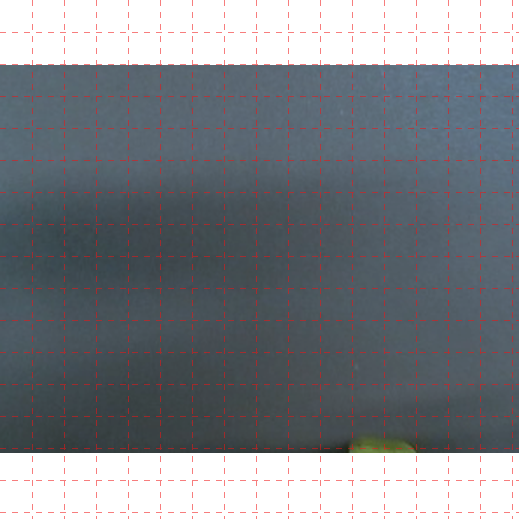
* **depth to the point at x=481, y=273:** 20cm
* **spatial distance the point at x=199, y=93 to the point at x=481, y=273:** 10cm
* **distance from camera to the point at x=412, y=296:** 21cm
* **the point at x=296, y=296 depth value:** 21cm
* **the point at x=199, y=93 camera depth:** 21cm
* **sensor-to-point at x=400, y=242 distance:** 20cm
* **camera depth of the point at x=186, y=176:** 21cm
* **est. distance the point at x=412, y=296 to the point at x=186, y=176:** 8cm
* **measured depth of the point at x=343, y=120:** 20cm
